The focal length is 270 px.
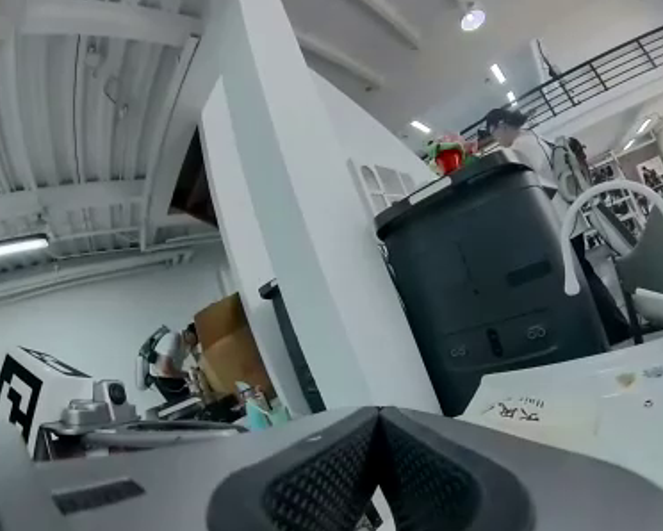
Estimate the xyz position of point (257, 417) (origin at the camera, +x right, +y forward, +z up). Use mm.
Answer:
(-275, 875, -530)

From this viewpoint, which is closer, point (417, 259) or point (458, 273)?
point (458, 273)

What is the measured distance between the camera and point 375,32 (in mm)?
4718

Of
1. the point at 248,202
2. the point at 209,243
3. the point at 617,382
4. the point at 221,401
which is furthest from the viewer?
the point at 209,243

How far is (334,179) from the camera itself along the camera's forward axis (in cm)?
79.0

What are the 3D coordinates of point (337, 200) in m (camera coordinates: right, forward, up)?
(0.015, 0.769, 0.188)

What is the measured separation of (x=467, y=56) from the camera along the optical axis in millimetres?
4625

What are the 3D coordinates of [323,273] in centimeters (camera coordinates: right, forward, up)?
(-2.0, 64.6, -1.9)

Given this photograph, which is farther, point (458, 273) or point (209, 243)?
point (209, 243)

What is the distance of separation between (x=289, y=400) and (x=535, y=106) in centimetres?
718.2

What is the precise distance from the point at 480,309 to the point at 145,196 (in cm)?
307.0

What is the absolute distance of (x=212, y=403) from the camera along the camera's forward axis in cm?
140.6

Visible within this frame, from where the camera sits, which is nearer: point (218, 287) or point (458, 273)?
point (458, 273)

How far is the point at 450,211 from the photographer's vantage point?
69.9cm

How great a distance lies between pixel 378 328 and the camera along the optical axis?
69.1cm

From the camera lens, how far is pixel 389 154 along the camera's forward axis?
119.10 inches

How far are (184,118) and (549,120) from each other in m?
6.47

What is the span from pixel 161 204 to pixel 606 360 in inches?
135.42

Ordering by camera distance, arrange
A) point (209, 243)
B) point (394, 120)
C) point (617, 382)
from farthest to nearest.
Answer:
1. point (394, 120)
2. point (209, 243)
3. point (617, 382)

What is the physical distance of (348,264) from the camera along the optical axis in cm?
70.5

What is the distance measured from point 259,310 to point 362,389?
1066mm

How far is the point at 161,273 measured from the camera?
386.6 cm

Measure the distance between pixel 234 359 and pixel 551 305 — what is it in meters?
1.64
